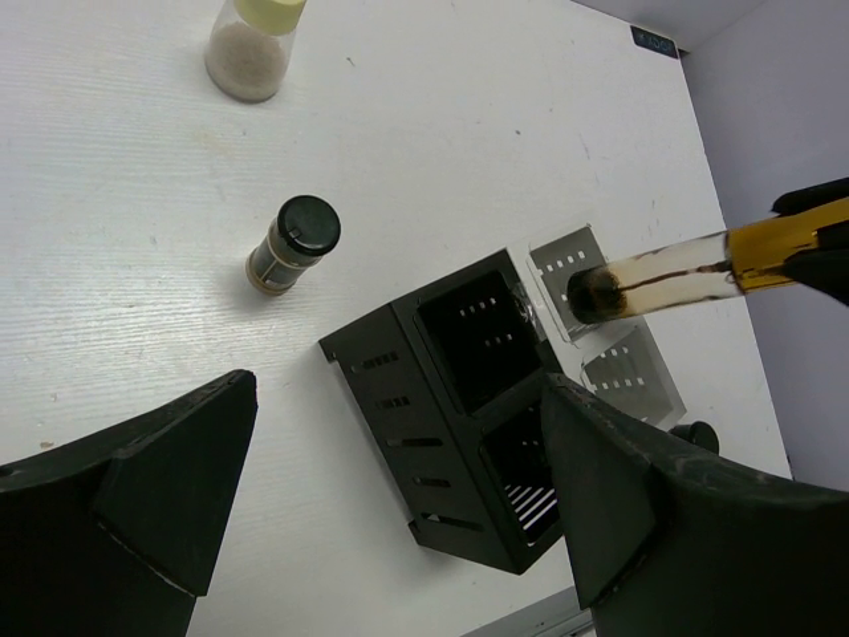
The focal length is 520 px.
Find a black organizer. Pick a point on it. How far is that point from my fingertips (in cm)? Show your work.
Where the fingertips would meet: at (395, 382), depth ≈ 14.9 cm
Black organizer: at (460, 441), depth ≈ 31.8 cm
Ahead = object depth − fingertip depth = 31.8 − 14.9 = 16.9 cm
Right of the fingertips ≈ 3.4 cm
Down from the fingertips ≈ 5.5 cm
Straight-line distance = √(ahead² + right² + down²) = √(16.9² + 3.4² + 5.5²) = 18.1 cm
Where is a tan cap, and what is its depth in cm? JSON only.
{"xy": [269, 23], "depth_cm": 36.4}
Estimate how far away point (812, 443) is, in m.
0.748
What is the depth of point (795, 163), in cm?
75.0
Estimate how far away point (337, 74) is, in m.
0.488
